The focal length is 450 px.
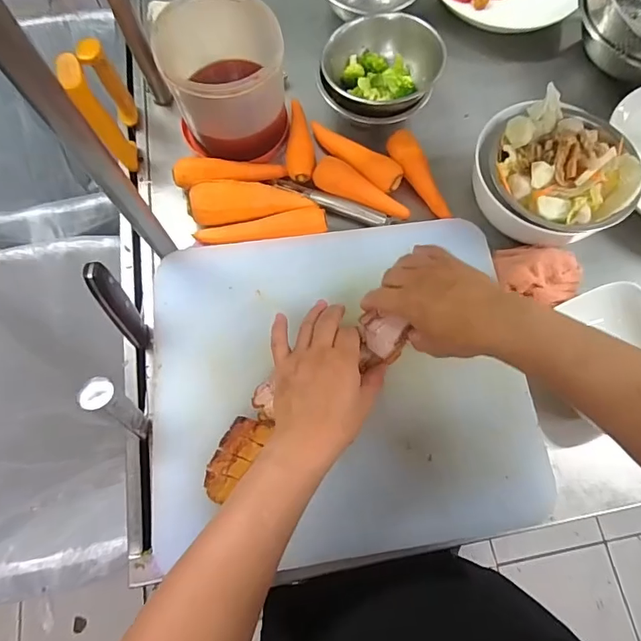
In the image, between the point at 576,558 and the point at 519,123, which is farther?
the point at 576,558

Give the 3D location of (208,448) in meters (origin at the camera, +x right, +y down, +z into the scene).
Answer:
(-0.114, 0.131, 0.476)

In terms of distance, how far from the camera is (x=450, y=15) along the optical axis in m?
0.654

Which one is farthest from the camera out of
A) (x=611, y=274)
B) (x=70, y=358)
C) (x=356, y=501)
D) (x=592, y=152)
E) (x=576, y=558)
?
(x=576, y=558)

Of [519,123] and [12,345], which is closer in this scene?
[519,123]

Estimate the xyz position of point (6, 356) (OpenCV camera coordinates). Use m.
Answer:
(-0.515, 0.058, 0.776)

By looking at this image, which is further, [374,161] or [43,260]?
[43,260]

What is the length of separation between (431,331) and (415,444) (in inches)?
5.20

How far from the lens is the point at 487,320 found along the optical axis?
35.7 cm

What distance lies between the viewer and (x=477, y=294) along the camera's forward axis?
0.363 meters

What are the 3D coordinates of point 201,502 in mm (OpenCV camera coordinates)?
(-115, 177, 457)

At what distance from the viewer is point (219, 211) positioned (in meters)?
0.542

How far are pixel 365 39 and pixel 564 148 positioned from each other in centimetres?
28.5

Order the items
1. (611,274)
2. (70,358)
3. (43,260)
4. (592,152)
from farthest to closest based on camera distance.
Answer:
1. (70,358)
2. (43,260)
3. (611,274)
4. (592,152)

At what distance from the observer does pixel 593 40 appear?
593 millimetres

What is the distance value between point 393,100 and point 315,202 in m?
0.167

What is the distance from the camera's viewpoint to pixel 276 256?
534 millimetres

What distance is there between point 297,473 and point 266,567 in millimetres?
69

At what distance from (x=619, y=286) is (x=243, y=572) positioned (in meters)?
0.466

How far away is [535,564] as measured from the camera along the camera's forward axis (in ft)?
3.784

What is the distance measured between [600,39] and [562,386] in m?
0.535

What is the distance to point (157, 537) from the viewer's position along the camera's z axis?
0.447m

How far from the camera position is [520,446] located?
0.465 m
